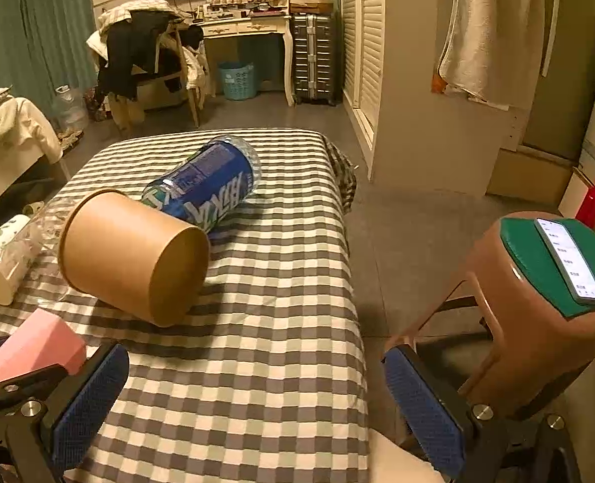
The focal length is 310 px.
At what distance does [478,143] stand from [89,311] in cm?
142.2

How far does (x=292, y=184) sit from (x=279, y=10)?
2.078 m

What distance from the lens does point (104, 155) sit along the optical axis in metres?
0.433

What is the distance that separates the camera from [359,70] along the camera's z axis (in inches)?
63.29

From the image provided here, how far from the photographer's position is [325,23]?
172.0cm

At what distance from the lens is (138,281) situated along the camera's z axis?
0.159 meters

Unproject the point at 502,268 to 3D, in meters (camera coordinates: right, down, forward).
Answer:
(0.276, 0.032, 0.345)

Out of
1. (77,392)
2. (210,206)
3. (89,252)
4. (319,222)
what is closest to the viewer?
(77,392)

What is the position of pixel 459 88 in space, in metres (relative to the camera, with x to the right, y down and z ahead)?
(0.638, -0.584, 0.954)

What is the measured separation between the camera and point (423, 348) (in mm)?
727

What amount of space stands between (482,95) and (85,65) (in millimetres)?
3356

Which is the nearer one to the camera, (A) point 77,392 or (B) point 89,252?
(A) point 77,392

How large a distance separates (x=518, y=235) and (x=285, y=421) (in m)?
0.402

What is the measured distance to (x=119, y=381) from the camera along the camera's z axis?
0.280 ft

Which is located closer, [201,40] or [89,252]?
[89,252]

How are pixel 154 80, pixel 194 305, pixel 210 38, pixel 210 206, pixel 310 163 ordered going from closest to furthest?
1. pixel 194 305
2. pixel 210 206
3. pixel 310 163
4. pixel 154 80
5. pixel 210 38

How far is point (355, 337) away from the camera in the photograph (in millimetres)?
203

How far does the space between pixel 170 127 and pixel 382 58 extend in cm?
147.8

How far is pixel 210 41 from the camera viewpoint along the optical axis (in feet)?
6.955

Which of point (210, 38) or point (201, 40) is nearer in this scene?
point (201, 40)

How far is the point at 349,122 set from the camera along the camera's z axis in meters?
1.885

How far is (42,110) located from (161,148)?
3.455 m

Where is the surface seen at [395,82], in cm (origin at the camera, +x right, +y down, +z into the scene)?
(38.0, -58.9, 100.0)
